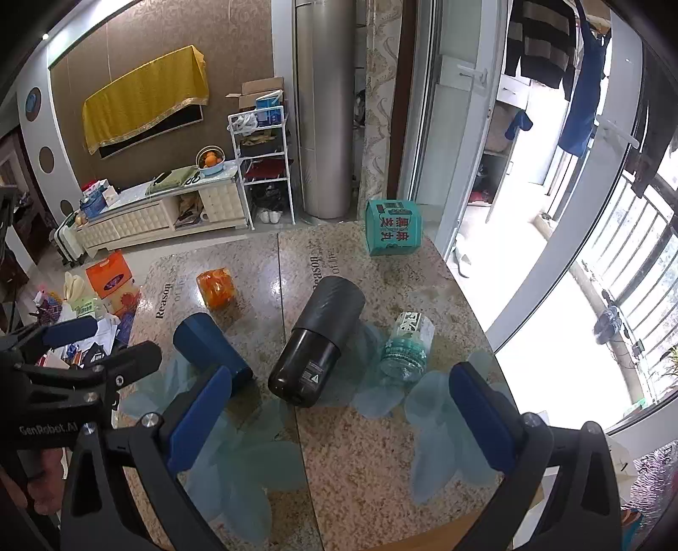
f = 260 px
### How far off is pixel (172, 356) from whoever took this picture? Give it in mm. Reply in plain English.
Pixel (172, 356) lies at roughly 368 mm from the camera.

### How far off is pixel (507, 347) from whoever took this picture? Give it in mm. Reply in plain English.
Pixel (507, 347) lies at roughly 780 mm from the camera.

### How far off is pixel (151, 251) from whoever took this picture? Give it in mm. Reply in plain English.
Pixel (151, 251) lies at roughly 1663 mm from the camera.

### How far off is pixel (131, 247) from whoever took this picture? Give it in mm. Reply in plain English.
Pixel (131, 247) lies at roughly 1704 mm from the camera.

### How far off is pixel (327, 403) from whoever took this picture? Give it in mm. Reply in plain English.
Pixel (327, 403) lies at roughly 335 mm from the camera.

